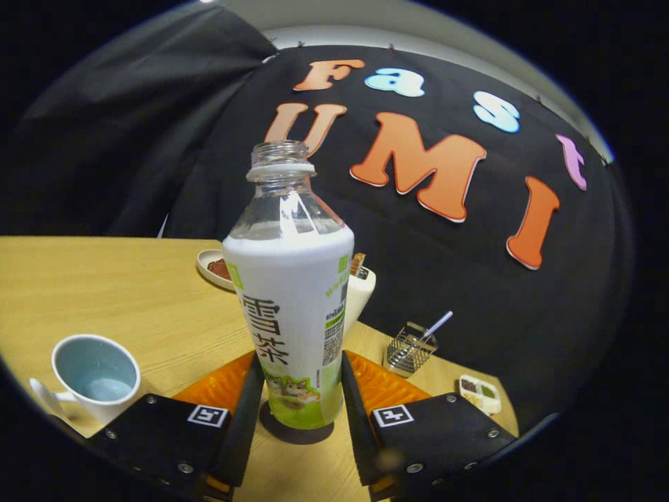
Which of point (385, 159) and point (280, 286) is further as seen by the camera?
point (385, 159)

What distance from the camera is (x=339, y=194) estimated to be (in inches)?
24.72

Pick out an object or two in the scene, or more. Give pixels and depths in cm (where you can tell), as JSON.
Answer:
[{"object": "cup", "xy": [96, 376]}, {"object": "bottle", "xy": [291, 307], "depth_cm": 8.1}, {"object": "table", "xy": [144, 293], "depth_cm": 26.4}]

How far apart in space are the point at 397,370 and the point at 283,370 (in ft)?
1.025

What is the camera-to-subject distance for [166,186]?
30.01 inches

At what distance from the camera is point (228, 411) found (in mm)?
62

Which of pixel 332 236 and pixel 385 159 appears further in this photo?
pixel 385 159

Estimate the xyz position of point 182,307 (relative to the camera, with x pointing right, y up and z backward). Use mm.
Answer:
(-228, -97, -282)

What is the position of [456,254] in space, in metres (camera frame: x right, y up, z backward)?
(0.309, -0.006, -0.516)

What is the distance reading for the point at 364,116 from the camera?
609 millimetres

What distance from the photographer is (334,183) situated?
63.4 cm

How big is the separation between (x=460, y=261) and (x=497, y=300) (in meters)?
0.163

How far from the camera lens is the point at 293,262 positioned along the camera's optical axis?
0.073 m

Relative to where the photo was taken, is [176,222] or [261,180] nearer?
[261,180]

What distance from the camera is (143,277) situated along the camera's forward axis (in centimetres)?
29.8

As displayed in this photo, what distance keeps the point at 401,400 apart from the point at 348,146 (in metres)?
0.699

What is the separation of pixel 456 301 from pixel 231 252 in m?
0.576

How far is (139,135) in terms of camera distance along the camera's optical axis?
21.48 inches
